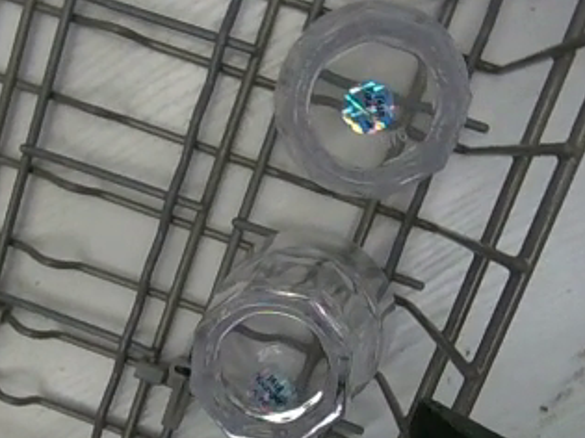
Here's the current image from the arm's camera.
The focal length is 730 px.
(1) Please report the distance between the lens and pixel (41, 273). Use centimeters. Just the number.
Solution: 27.5
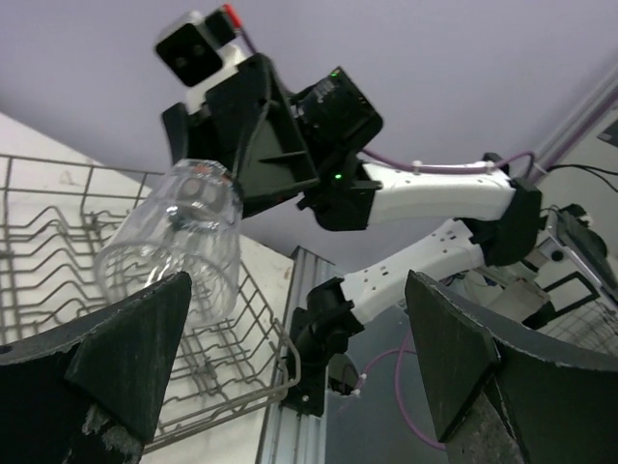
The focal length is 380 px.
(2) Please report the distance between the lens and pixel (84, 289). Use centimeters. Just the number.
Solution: 51.4
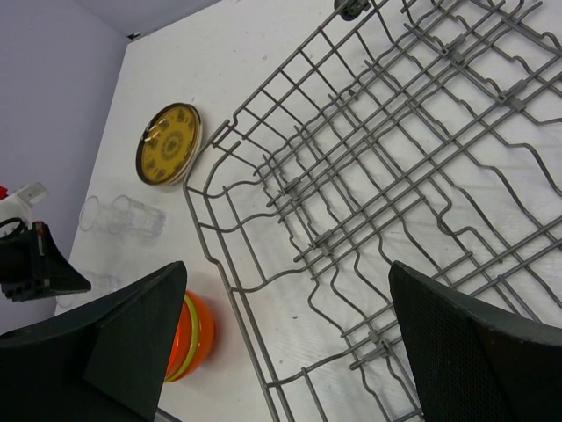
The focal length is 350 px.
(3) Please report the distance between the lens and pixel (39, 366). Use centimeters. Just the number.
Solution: 6.1
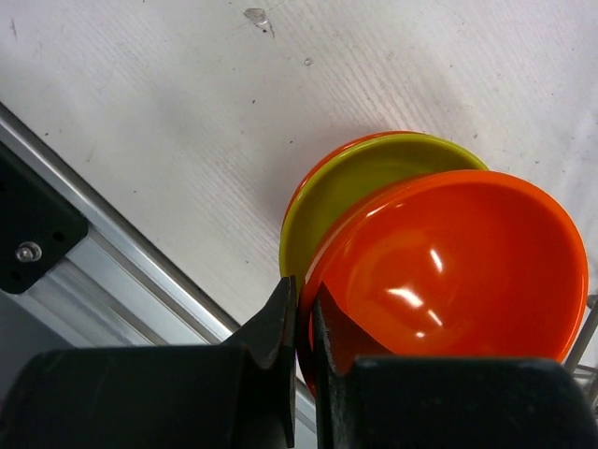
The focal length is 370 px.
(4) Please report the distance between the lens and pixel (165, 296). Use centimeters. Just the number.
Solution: 24.5
